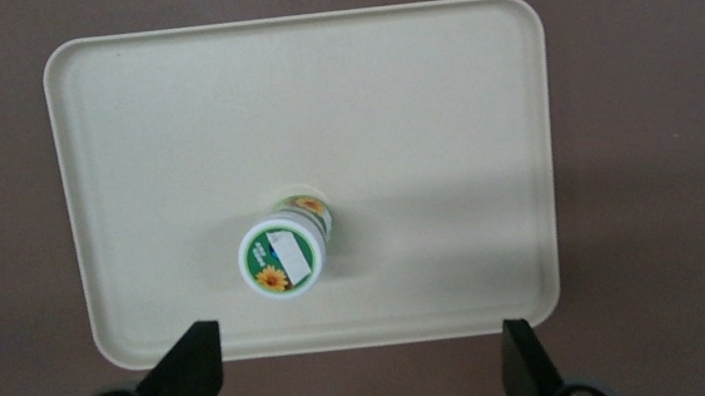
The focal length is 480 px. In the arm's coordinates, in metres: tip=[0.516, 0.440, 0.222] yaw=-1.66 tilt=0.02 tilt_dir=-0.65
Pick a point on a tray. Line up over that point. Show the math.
Tray: at (402, 120)
Going straight down, the gripper lands at: (380, 191)
Error right in the image ≈ 0.019 m
Error up in the image ≈ 0.056 m
Image right, in the arm's axes = (cos(yaw), sin(yaw)) = (cos(-1.66), sin(-1.66)) = (-0.089, -0.996)
Image up, in the arm's axes = (-sin(yaw), cos(yaw)) = (0.996, -0.089)
Move = error right * image right + error up * image up = 0.019 * (-0.089, -0.996) + 0.056 * (0.996, -0.089) = (0.054, -0.024) m
New position = tip + move = (0.516, 0.440) + (0.054, -0.024) = (0.570, 0.416) m
Length of the move = sqrt(0.054^2 + (-0.024)^2) = 0.059 m
Already lined up (within 0.02 m)? 0.059 >= 0.02, so no
